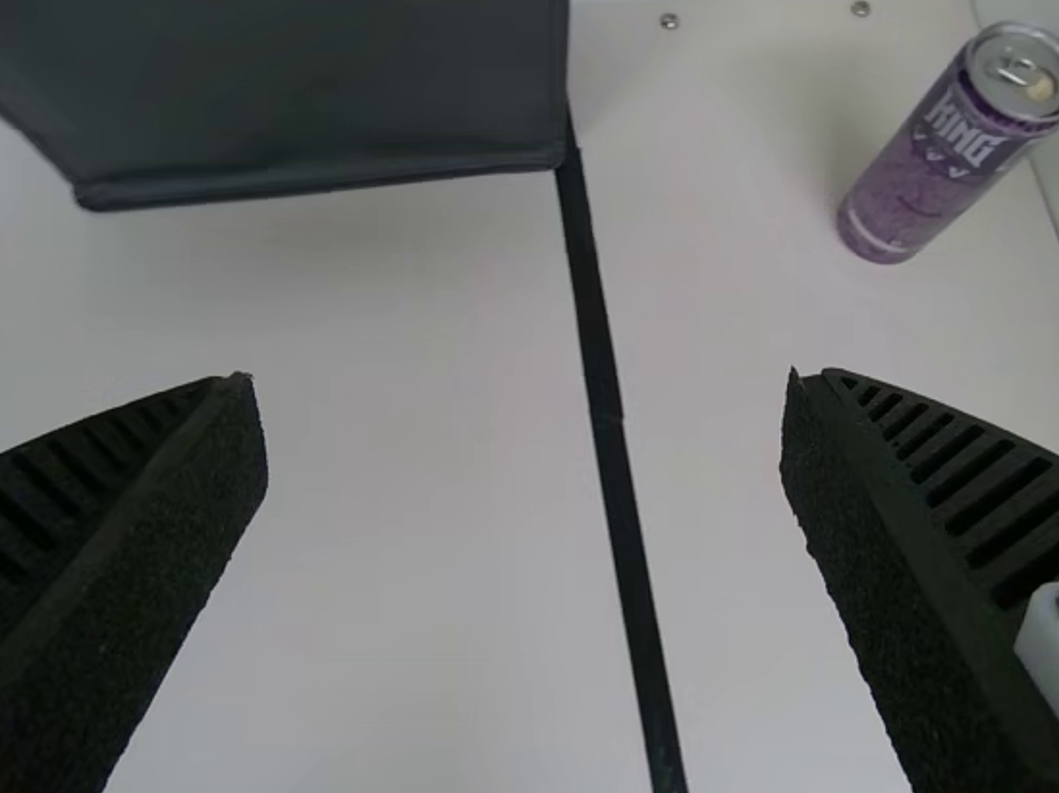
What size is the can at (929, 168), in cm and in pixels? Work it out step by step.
Actual span: about 15.7 cm
Endpoints: (850, 248), (1058, 39)
Apparent span = sqrt((1058 - 850)^2 + (248 - 39)^2) = 295 px
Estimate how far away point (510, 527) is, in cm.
41.1
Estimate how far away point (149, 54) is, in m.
0.35
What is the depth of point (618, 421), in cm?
43.3
